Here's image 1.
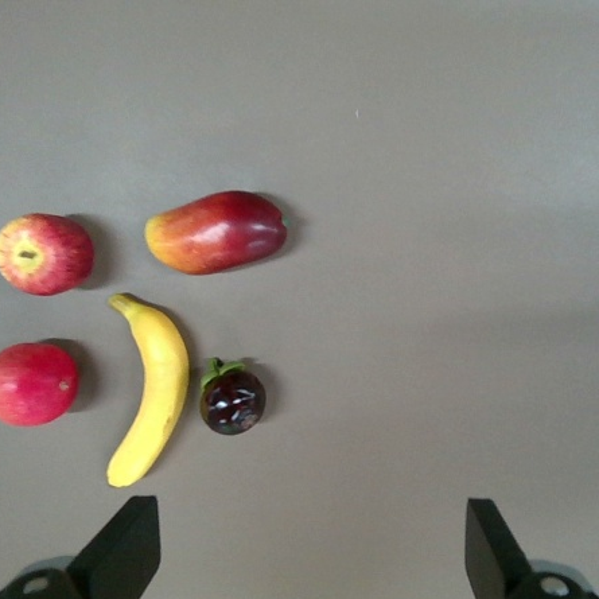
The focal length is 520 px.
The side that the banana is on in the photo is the left.
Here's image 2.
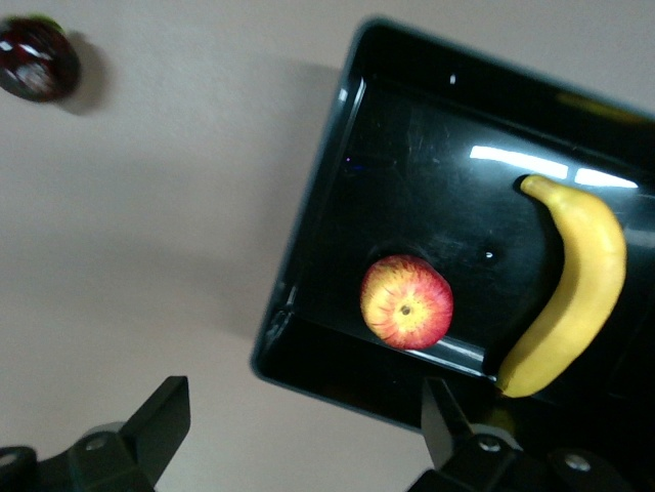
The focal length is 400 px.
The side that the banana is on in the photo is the right.
